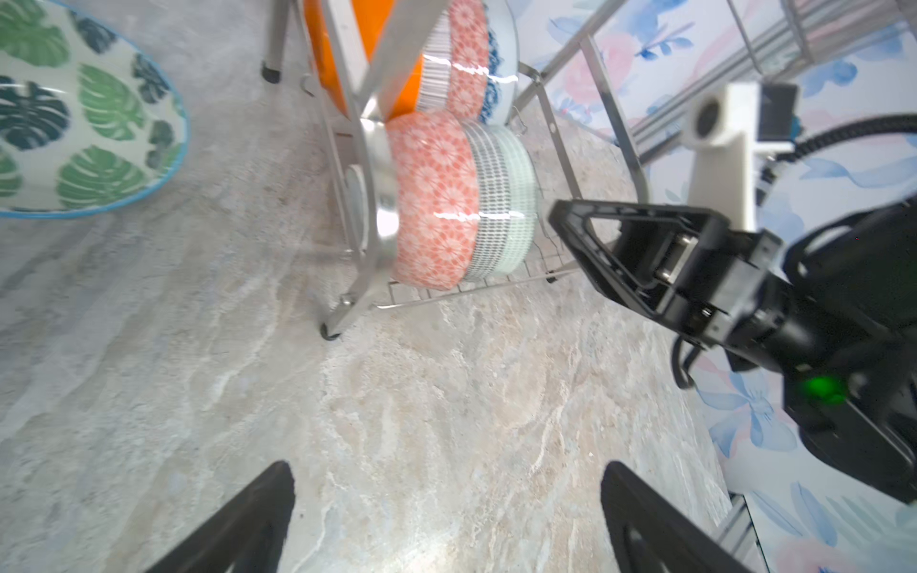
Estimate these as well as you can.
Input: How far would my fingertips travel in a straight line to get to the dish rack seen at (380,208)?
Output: 4.3 inches
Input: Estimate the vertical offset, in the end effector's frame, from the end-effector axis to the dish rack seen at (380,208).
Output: 2.1 inches up
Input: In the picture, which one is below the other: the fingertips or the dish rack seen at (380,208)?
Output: the fingertips
